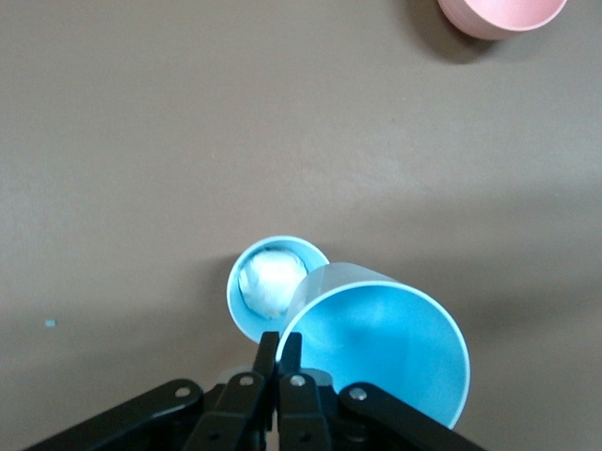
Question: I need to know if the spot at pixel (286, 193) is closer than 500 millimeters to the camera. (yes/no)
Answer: yes

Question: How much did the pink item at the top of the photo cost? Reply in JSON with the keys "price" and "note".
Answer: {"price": null, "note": "can't tell from the photo"}

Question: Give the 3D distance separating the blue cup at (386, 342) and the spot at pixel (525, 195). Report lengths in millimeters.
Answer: 283 millimeters

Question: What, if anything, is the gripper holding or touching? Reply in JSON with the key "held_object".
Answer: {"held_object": "blue cup"}

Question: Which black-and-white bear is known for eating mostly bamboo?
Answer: The giant panda

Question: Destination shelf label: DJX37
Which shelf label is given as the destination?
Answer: DJX37

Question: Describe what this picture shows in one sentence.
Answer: A black gripper holds a blue cup by its rim, next to another blue cup with something white inside, on a plain grayish-brown surface with part of a pink cup at the top edge.

